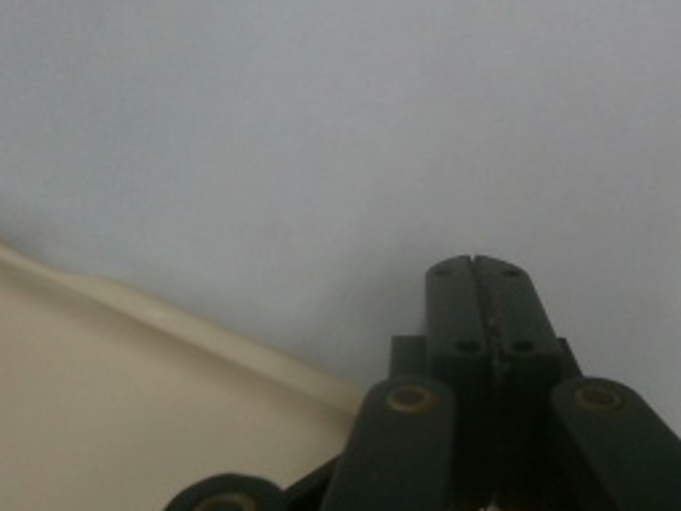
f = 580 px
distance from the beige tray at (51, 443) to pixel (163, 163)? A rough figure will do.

5 cm.

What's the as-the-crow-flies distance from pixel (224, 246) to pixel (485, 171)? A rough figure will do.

6 cm.

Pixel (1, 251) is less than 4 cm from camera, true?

Nope.

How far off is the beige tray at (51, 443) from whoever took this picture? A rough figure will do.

9 cm.

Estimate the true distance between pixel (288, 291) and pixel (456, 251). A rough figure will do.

3 cm.

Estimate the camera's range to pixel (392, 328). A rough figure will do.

10 cm.

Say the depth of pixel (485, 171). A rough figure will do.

12 cm.

